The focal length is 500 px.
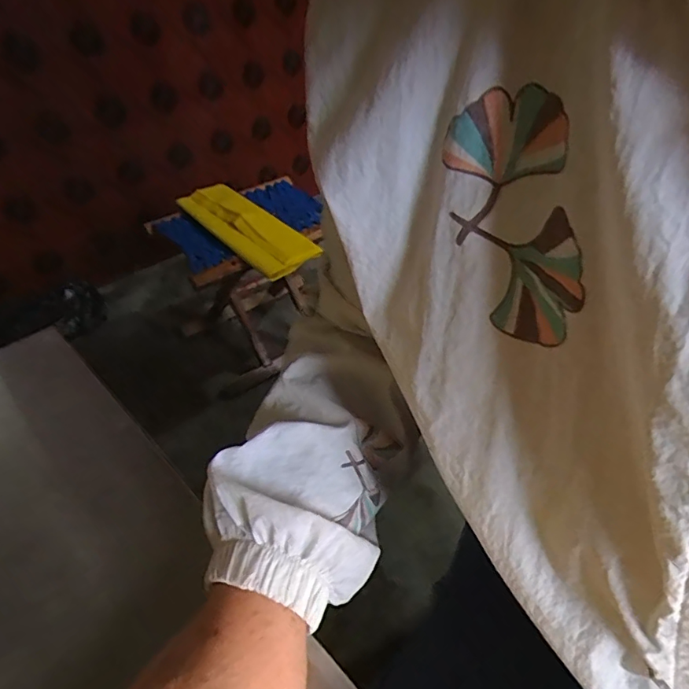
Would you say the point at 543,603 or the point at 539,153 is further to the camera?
the point at 543,603

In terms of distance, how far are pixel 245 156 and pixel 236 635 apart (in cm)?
105.2

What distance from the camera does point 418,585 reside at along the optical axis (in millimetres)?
345

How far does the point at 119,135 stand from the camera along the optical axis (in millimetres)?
807

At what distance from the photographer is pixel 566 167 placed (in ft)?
0.456

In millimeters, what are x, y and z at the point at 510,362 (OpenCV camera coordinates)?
(57, 6, 170)

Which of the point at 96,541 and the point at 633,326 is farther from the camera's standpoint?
the point at 96,541

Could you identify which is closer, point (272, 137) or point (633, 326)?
point (633, 326)

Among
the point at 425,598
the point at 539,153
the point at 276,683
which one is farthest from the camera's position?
the point at 425,598

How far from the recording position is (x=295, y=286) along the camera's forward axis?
112.2 cm

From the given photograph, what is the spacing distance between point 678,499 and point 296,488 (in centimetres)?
17.0

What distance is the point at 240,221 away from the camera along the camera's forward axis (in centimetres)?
82.2

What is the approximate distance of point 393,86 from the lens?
0.159 metres

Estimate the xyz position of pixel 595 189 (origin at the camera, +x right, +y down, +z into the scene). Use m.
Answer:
(0.067, -0.041, 0.132)

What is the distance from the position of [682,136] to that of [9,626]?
0.365 meters

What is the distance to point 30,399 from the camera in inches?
15.48

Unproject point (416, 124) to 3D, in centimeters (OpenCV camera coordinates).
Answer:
(2.4, -7.2, 16.3)

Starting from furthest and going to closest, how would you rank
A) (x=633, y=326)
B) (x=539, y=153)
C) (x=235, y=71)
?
(x=235, y=71) → (x=539, y=153) → (x=633, y=326)

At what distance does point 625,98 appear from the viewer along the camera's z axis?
4.64 inches

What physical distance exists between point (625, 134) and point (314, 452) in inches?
7.79

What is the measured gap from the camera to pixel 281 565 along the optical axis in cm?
23.1

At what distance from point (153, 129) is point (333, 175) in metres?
0.829

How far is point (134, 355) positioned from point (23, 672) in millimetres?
837
